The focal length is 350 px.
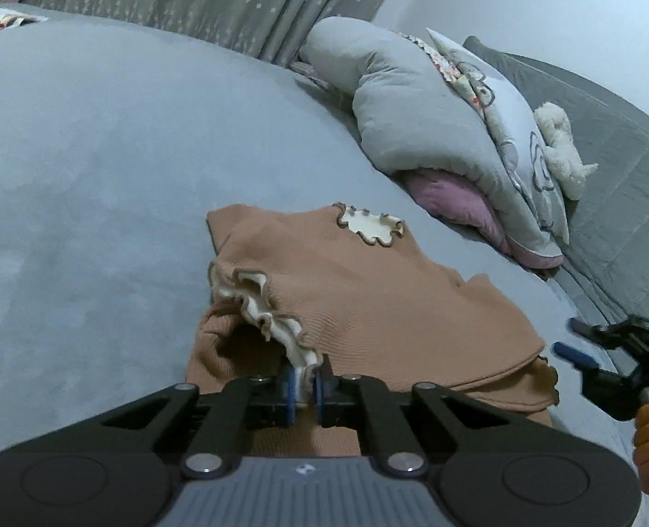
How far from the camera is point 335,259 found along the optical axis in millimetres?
296

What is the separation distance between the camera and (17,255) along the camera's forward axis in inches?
5.69

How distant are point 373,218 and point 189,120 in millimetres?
271

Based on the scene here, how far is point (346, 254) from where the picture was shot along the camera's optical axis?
1.030ft

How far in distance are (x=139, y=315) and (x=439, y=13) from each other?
2.455m

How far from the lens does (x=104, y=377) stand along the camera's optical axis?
0.435 ft

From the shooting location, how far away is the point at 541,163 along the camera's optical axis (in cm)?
63.2

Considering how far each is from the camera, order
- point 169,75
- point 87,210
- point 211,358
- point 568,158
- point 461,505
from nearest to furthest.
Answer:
point 461,505 < point 211,358 < point 87,210 < point 169,75 < point 568,158

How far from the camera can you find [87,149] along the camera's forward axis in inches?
9.92

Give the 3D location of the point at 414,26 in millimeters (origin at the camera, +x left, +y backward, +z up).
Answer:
(-648, -1913, 1651)

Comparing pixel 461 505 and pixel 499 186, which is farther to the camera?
pixel 499 186

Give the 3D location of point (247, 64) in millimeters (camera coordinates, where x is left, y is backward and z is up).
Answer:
(239, -964, 650)

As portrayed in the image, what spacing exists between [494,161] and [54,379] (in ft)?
2.247

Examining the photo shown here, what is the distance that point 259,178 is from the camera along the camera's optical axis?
364 millimetres

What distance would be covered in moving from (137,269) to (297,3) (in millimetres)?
2337

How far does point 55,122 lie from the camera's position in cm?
25.7

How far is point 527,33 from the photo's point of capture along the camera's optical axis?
1.164 meters

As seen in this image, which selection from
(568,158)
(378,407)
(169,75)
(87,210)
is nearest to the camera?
(378,407)

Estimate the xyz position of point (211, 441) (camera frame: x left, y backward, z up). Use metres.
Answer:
(0.024, -0.063, -0.038)

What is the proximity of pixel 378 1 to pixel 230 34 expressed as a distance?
1091 mm

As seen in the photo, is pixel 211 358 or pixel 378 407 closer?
pixel 378 407

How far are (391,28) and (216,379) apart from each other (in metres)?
2.696

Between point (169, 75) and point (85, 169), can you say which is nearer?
point (85, 169)
